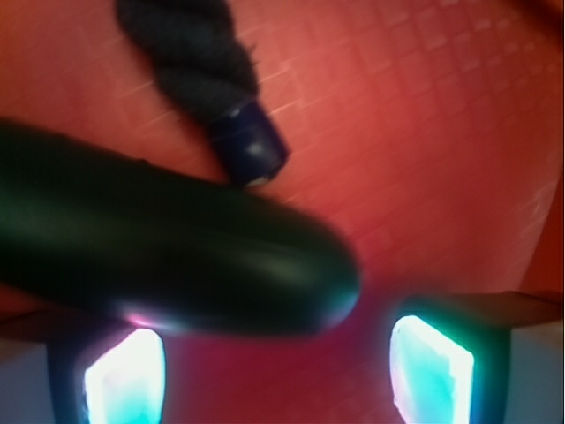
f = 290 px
Compute the depth of the surface at column 305, row 400 in camera coordinates. Answer in centimeters.
Answer: 8.7
Report the depth value at the surface at column 229, row 164. Answer in centimeters.
Answer: 6.7
Say whether the surface at column 228, row 67 is located less than 2.7 cm from the camera that shot this. (Y/N)
Answer: N.
Less than 4 cm from the camera: is that where the surface at column 213, row 34 is? (Y/N)
Answer: N.
How far is the surface at column 335, row 138 from the surface at column 305, row 400 in centimeters?
Answer: 7.8
From this vantage point, how far off is the surface at column 365, row 35 in centimeters?
Answer: 6.8
What's the distance from my viewpoint to the surface at column 300, row 54 in centimeters?
Answer: 6.7
Let me know the depth of the surface at column 335, row 138. Answer in centimeters.
Answer: 7.2
